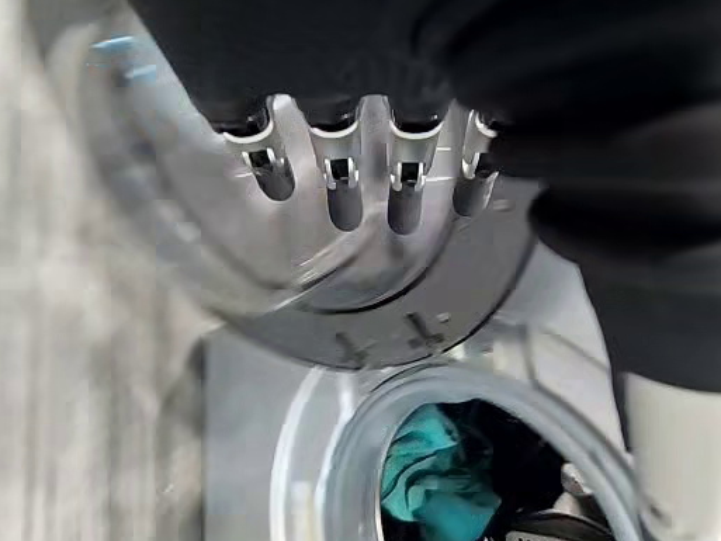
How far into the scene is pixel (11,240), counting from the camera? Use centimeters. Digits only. 53.9
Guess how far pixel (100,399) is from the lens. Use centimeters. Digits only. 56.6
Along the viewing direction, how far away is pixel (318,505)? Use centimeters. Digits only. 49.4
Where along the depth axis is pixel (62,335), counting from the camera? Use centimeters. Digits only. 55.4
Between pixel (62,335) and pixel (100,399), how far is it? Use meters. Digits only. 0.091
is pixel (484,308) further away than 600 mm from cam no
